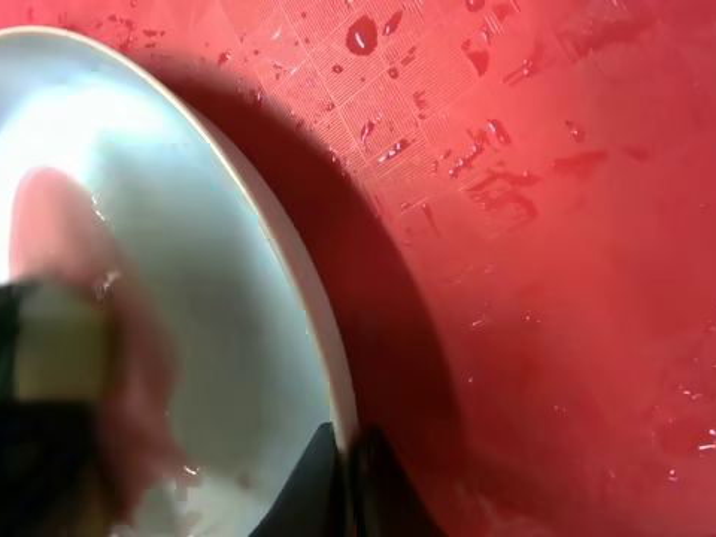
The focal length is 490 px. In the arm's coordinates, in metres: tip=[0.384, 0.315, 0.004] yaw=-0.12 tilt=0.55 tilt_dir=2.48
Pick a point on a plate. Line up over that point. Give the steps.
Plate: pixel (206, 224)
Going straight down, the gripper lands at: (369, 424)
Error right in the picture ≈ -0.041 m
Error up in the picture ≈ 0.041 m
Picture right, in the arm's axes = (cos(yaw), sin(yaw)) = (cos(-0.12), sin(-0.12)) = (0.993, -0.120)
Picture up, in the arm's axes = (-sin(yaw), cos(yaw)) = (0.120, 0.993)
Move = error right × picture right + error up × picture up = -0.041 × (0.993, -0.120) + 0.041 × (0.120, 0.993) = (-0.036, 0.046) m
Target = tip + move = (0.384, 0.315) + (-0.036, 0.046) = (0.348, 0.361) m
Length of the move = √((-0.036)² + 0.046²) = 0.058 m
Lined up before moving (within 0.02 m)? 0.058 ≥ 0.02, so no
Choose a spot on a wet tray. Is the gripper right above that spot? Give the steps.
Wet tray: pixel (592, 269)
Going straight down, the gripper lands at: (369, 424)
Error right in the picture ≈ 0.040 m
Error up in the picture ≈ 0.037 m
Picture right, in the arm's axes = (cos(yaw), sin(yaw)) = (cos(-0.12), sin(-0.12)) = (0.993, -0.120)
Picture up, in the arm's axes = (-sin(yaw), cos(yaw)) = (0.120, 0.993)
Move = error right × picture right + error up × picture up = 0.040 × (0.993, -0.120) + 0.037 × (0.120, 0.993) = (0.044, 0.032) m
Target = tip + move = (0.384, 0.315) + (0.044, 0.032) = (0.428, 0.347) m
Length of the move = √(0.044² + 0.032²) = 0.054 m
Lined up (within 0.02 m)? 0.054 ≥ 0.02, so no
